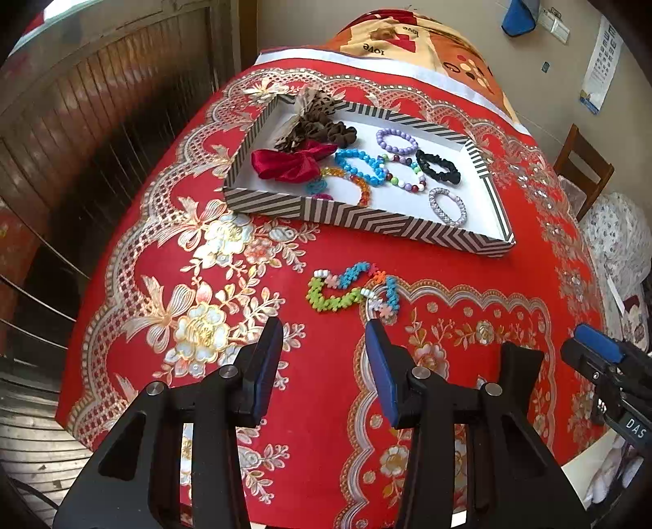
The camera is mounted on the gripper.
- How far does the spot at (112,282) lie from the point of view of this shot?
- 0.198 m
- Which one is closer to the lens, the spot at (500,152) or the spot at (280,138), in this image?
- The spot at (280,138)
- distance camera the spot at (171,259)
- 0.219 m
- How far away from the viewer does the spot at (168,258) sit?
- 0.219 m
- Quick check: how far is the spot at (500,152) from the spot at (238,131)?
- 0.520 m
- How far into the scene is the spot at (238,131), counting from the camera?
- 0.322 m
